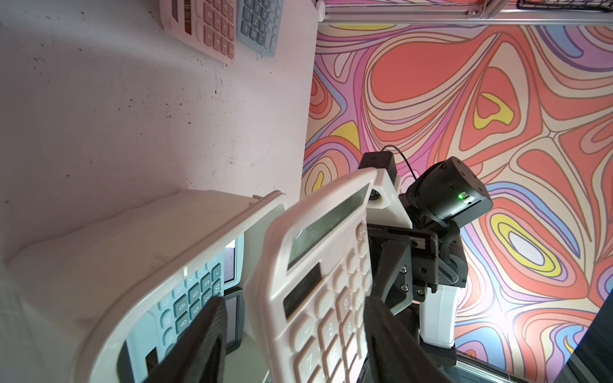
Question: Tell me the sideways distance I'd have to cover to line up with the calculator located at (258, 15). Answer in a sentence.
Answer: The TCP must translate sideways to align with the calculator located at (258, 15), by 3.1 inches left.

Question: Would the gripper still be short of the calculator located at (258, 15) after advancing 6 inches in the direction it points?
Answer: yes

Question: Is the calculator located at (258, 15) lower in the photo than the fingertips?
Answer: No.

